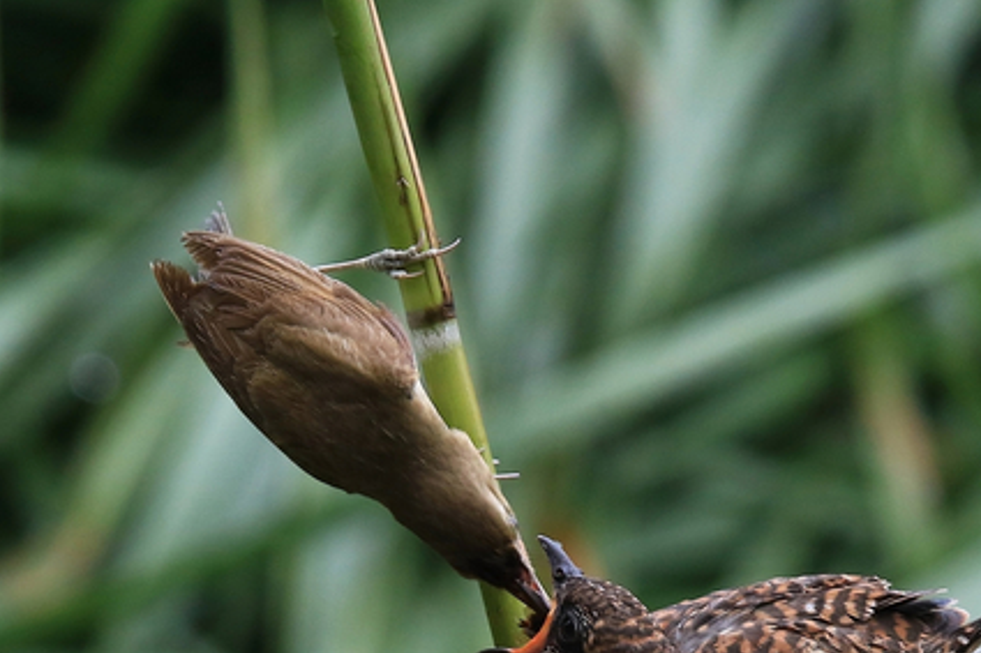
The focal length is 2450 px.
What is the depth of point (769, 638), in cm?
57.8
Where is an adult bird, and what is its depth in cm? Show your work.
Location: (345, 400)
Endpoints: (183, 238), (548, 603)
Size in pixels = √((548 − 183)² + (603 − 238)²) = 516 px
True size ≈ 10.0 cm
Distance from the camera = focal length × true size / size in pixels = 2450 × 10.0 / 516 = 47.5 cm
